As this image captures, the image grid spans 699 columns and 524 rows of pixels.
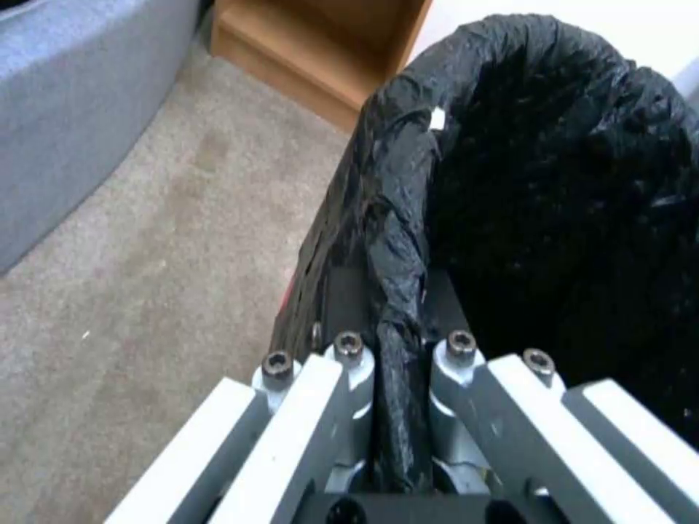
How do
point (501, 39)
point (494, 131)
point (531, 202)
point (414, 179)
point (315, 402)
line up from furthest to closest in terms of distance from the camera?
point (531, 202), point (494, 131), point (501, 39), point (414, 179), point (315, 402)

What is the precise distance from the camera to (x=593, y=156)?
0.588 ft

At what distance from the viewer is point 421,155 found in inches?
3.96

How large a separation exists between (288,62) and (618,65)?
730mm

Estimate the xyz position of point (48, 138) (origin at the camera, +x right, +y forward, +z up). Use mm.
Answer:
(-331, 387, 100)

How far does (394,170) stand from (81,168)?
1.674 feet

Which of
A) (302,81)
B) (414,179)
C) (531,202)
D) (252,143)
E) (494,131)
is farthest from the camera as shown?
(302,81)

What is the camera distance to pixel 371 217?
96 mm

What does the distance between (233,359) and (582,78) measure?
1.394 feet

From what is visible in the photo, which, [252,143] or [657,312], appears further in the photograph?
[252,143]

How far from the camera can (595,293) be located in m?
0.220

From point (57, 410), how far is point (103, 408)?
0.128 feet

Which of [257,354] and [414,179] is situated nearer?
[414,179]

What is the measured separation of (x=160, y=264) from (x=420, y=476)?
1.626ft

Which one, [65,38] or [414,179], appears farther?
[65,38]

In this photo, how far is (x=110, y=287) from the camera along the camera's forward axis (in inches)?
17.38

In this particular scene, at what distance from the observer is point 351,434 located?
78mm

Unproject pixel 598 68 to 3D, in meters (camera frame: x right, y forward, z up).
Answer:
(0.108, 0.156, 0.063)

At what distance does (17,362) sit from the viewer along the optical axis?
363 millimetres

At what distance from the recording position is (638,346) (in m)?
0.209

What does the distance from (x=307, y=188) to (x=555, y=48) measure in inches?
22.82

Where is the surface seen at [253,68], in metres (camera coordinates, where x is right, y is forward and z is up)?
(-0.222, 0.804, 0.326)

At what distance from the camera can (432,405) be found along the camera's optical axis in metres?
0.079
